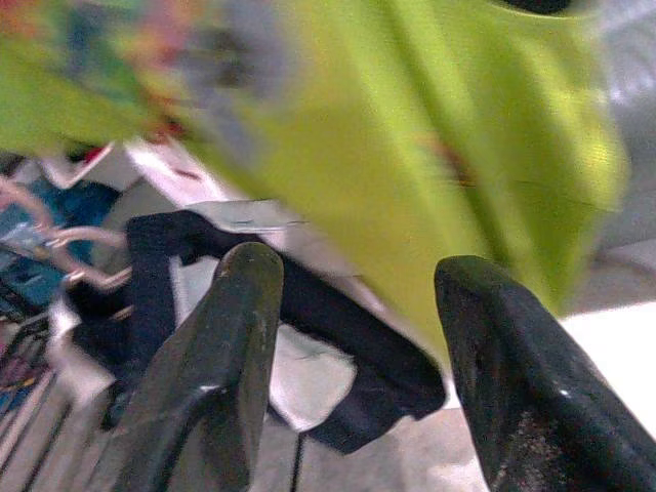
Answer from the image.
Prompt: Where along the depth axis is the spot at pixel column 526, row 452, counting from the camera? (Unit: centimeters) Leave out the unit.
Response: 6.1

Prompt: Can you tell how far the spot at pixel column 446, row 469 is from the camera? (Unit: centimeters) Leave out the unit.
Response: 76.3

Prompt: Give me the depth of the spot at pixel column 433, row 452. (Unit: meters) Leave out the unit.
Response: 0.792

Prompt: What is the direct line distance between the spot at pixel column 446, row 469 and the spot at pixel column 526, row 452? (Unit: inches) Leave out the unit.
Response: 32.4

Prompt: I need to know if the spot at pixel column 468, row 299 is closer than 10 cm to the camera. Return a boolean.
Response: true

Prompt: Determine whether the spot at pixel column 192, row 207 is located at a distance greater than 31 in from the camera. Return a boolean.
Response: false

